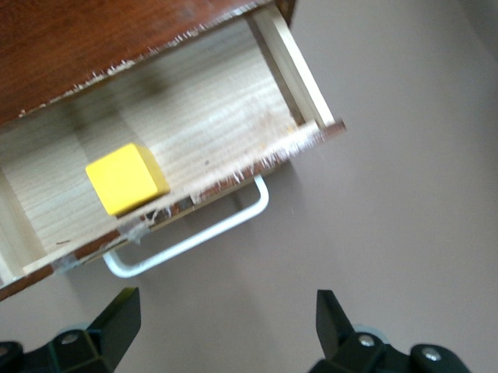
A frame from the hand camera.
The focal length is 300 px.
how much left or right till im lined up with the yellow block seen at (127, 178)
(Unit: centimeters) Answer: Left: 9.7 cm.
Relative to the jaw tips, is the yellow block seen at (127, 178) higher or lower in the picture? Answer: Higher.
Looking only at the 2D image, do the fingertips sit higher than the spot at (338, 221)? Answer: No.
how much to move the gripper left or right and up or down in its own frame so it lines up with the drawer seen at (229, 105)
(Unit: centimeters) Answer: Left: 1.0 cm, up: 12.8 cm.
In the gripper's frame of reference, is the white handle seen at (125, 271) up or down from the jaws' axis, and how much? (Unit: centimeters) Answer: Down: 3.3 cm.
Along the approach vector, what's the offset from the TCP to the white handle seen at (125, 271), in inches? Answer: 4.5 in.
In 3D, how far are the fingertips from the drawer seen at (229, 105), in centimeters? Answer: 21.1 cm.
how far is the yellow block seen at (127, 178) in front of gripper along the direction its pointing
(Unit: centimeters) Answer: 10.9 cm.
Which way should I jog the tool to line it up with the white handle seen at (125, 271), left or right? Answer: Left.
